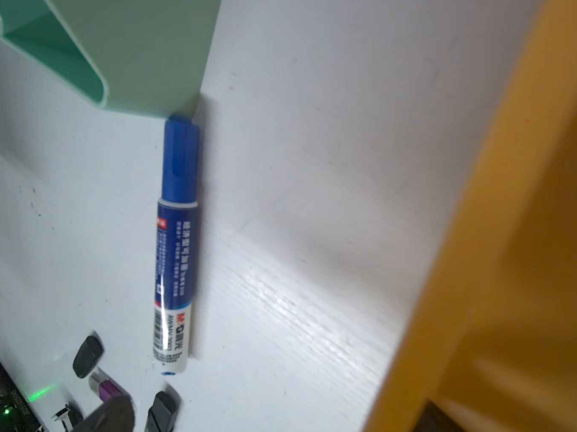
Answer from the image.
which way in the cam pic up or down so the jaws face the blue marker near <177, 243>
up

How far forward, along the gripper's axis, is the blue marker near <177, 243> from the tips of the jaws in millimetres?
61

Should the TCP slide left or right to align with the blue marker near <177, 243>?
left

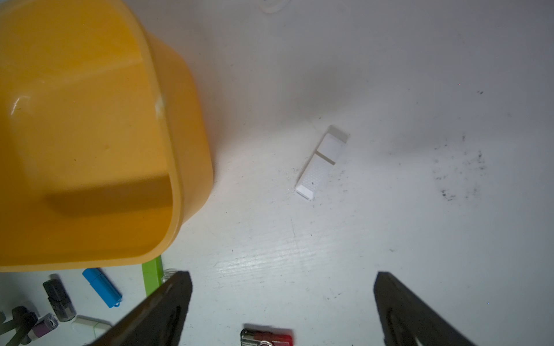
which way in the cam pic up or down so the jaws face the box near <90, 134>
up

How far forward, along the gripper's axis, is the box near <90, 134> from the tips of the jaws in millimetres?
125

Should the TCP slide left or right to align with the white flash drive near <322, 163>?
right

